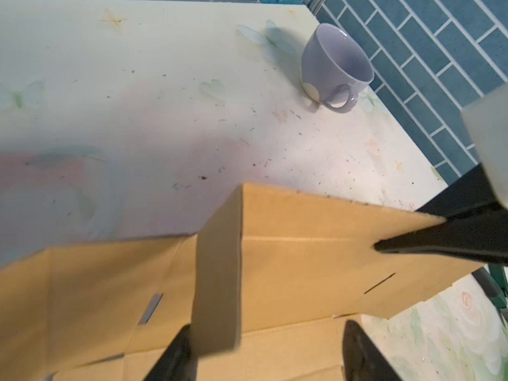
I'm trying to aim at the lilac mug at (337, 73) — tell me the sideways and up/down shift.
It needs 10.7 cm to the right and 2.9 cm up.
Can you tell me the distance from the gripper's fingers to the paper box at (280, 266)?
I estimate 5.3 cm.
Compute the distance along the gripper's forward axis from the finger tips to the lilac mug at (337, 73).
Approx. 35.9 cm.
